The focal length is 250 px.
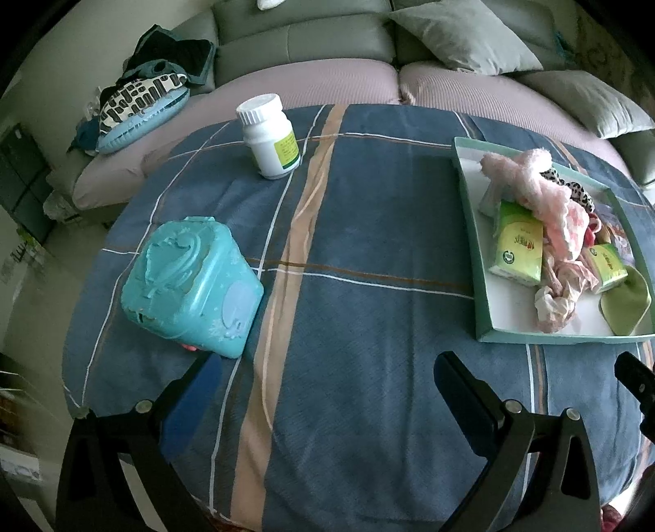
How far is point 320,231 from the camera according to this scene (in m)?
0.225

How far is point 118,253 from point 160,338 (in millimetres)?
184

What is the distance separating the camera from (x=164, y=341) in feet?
0.627

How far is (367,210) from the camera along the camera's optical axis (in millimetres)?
228

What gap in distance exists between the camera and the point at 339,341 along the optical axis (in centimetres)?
17.3

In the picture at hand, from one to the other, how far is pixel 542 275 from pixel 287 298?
0.212m

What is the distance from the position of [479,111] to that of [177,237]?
54.0 centimetres

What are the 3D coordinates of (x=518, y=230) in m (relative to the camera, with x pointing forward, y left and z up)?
(0.156, -0.154, 0.041)

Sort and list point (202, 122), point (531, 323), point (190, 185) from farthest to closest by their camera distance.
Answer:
point (202, 122)
point (190, 185)
point (531, 323)

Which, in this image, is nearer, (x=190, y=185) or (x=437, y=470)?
(x=437, y=470)

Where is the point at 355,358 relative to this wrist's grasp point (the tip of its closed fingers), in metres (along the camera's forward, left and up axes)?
(0.035, -0.020, -0.018)

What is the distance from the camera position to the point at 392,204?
0.228 metres

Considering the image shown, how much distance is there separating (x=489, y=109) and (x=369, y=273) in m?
0.481

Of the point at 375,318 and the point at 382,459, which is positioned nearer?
the point at 382,459

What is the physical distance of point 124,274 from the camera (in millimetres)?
240

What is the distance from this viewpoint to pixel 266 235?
0.767ft

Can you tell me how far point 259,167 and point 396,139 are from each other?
0.178 meters

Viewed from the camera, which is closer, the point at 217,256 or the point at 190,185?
the point at 217,256

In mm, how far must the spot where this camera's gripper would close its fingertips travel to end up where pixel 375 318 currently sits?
59

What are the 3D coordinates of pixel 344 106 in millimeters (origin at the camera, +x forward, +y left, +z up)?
(360, -31, 305)

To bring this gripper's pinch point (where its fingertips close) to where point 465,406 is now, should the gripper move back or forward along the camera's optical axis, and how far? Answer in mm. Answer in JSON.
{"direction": "back", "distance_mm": 55}

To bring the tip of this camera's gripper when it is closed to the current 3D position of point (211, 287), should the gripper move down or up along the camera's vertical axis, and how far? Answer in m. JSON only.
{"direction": "up", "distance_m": 0.031}

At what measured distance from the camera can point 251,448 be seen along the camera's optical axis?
141 millimetres

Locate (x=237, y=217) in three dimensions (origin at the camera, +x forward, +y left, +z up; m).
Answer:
(0.252, 0.096, 0.069)

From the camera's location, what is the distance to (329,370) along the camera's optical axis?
16.4 cm

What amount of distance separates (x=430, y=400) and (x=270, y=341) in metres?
0.122

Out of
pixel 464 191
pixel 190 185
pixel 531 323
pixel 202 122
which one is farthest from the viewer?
pixel 202 122
